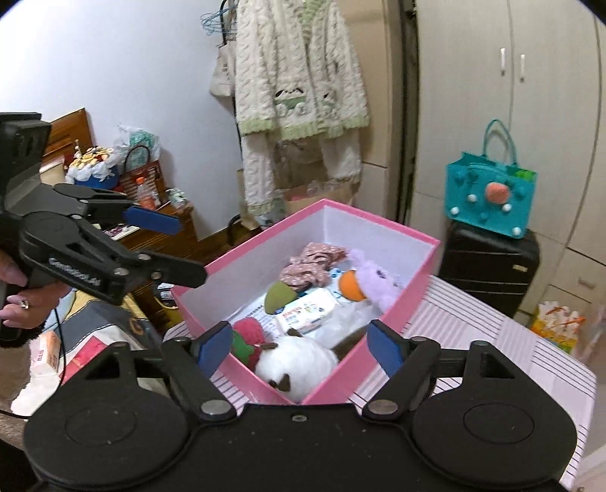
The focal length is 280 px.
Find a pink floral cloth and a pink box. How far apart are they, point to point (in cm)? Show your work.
Pink floral cloth: pixel (306, 268), depth: about 38.8 cm
Pink box: pixel (245, 272), depth: about 37.5 cm
Difference across the image: about 8.2 cm
Depth difference = 38.8 - 37.5 = 1.3 cm
Total distance = sqrt(difference across the image^2 + depth difference^2) = sqrt(8.2^2 + 1.3^2) = 8.3 cm
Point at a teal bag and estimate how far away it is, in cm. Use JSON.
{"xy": [489, 195], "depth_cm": 67.0}
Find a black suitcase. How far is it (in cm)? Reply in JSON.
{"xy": [495, 267], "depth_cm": 74.8}
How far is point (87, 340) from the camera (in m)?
0.61
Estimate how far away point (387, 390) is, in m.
0.07
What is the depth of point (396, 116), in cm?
105.0
